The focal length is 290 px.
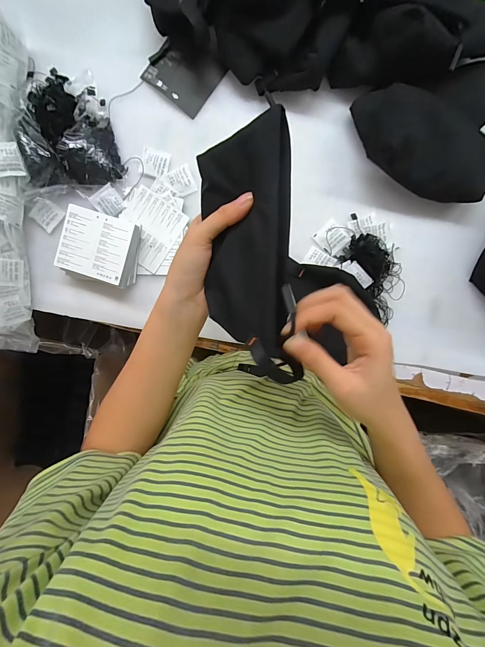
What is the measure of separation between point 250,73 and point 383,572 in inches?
22.05

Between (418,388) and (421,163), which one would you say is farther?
(418,388)

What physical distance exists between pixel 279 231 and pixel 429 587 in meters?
0.262

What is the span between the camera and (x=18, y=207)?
0.415 m

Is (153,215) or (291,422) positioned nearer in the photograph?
(291,422)

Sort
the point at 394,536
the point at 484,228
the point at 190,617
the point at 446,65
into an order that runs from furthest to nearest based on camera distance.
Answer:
the point at 484,228 → the point at 446,65 → the point at 394,536 → the point at 190,617

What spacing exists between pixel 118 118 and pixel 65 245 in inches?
8.23

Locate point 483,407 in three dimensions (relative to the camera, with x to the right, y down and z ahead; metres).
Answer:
(0.376, 0.131, 0.449)

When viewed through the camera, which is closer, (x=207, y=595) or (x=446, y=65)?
(x=207, y=595)

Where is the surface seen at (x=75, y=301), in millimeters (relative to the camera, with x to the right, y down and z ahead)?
(-260, -34, 449)

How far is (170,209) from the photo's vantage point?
43.3cm

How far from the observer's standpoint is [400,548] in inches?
7.73

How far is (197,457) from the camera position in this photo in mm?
225

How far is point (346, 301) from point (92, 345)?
1.882ft

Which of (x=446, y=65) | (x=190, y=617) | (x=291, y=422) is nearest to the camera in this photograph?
(x=190, y=617)

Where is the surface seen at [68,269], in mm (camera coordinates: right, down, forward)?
(-252, -78, 417)

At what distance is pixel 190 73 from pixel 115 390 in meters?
0.462

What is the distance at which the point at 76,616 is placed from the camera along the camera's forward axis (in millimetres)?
144

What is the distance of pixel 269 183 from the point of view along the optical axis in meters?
0.230

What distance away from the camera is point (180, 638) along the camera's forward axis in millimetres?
145

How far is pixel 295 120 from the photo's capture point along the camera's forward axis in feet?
1.389

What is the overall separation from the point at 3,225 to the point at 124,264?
6.91 inches

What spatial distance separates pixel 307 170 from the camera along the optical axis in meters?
0.429
